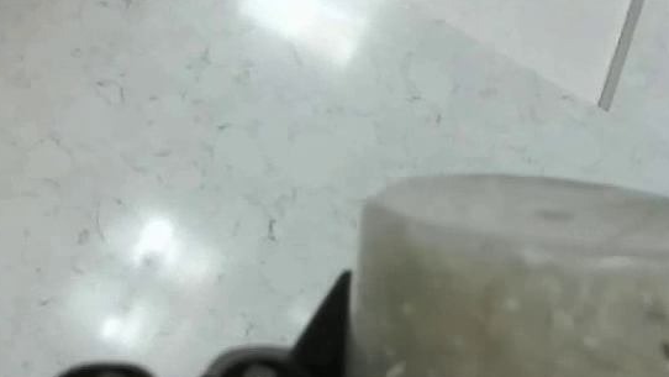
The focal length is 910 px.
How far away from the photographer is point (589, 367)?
0.378 ft

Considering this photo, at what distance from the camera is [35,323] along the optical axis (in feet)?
1.374

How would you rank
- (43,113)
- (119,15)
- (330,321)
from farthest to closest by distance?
(119,15) → (43,113) → (330,321)

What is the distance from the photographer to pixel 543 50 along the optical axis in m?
0.590

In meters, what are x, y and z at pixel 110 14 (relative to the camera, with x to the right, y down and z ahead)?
(-0.121, -0.094, 0.492)

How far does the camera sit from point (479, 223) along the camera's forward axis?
0.411 feet

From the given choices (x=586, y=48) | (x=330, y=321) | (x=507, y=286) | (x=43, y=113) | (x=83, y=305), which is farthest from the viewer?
(x=586, y=48)

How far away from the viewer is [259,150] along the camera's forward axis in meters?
0.486

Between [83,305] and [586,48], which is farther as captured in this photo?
[586,48]

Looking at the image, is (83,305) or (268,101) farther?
(268,101)

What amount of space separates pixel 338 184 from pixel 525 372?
37.7 cm

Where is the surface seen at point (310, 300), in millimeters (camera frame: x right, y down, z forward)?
(-12, 58, 462)

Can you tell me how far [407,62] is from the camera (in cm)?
53.7

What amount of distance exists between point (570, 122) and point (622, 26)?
10.3 centimetres

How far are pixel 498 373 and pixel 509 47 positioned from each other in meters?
0.488

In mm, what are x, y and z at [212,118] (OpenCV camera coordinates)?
(-65, -38, 486)

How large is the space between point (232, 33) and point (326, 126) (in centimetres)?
7.4

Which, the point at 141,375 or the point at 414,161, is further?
the point at 414,161

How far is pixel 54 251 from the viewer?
1.424 ft

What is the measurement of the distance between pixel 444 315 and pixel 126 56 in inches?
15.54

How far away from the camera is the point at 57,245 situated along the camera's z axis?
43.6cm

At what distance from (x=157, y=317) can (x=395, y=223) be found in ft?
1.070

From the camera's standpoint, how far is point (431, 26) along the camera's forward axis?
1.808 ft
